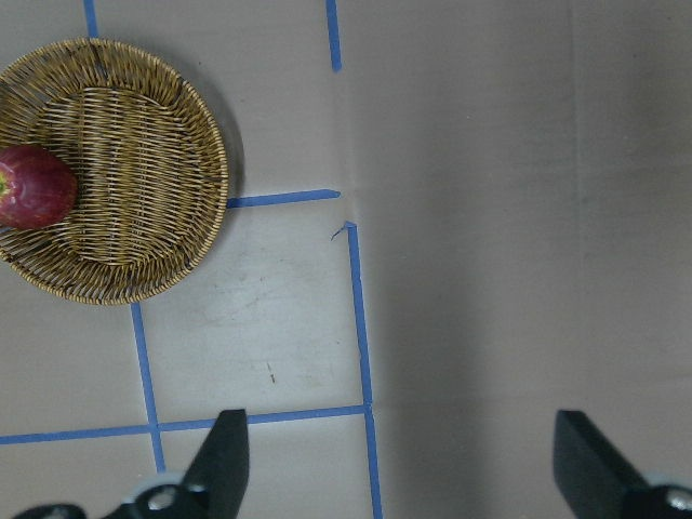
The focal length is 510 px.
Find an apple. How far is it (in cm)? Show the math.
Pixel: (37, 183)
Opposite edges: (38, 146), (38, 227)
Size in pixels = 227 − 146 = 81 px
Physical size ≈ 7.4 cm
Depth = focal length × physical size ÷ size in pixels = 510 × 7.4 ÷ 81 = 46.6 cm
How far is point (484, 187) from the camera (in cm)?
51.9
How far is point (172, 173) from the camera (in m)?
0.504
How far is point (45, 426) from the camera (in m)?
0.555
